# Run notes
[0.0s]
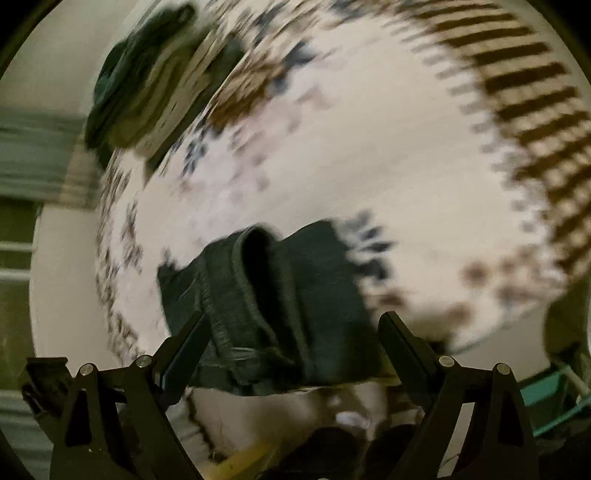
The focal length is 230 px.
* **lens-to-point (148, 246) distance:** 19 inches
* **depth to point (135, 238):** 22 inches
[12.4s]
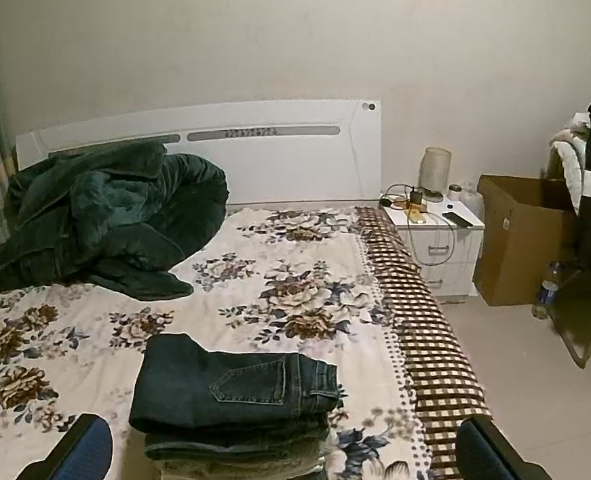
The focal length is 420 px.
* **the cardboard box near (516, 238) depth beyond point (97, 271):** 20 inches
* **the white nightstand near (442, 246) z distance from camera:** 67 inches
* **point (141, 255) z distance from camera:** 47 inches
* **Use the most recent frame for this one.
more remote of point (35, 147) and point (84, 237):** point (35, 147)
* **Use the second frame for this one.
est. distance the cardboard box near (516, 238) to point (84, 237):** 67 inches
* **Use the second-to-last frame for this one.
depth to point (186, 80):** 13 inches
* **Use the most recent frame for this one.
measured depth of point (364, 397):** 32 inches
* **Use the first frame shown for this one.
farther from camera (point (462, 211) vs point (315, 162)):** point (315, 162)
